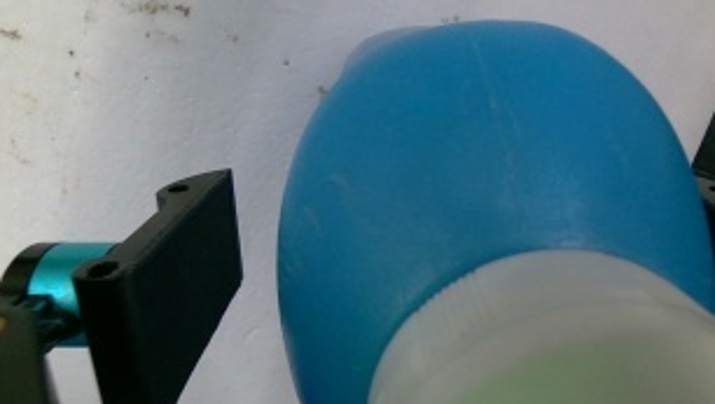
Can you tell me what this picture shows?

A blue plastic bottle with a whitish cap sits between the black jaws of a gripper, above a white surface with some dark specks.

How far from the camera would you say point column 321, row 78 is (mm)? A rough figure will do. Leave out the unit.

208

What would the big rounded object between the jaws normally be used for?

Holding liquid.

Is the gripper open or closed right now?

It's open.

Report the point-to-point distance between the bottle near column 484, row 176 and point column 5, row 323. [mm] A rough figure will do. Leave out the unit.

63

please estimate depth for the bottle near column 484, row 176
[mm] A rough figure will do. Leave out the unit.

43

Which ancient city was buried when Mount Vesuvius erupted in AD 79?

Pompeii was buried by the eruption, along with nearby Herculaneum.

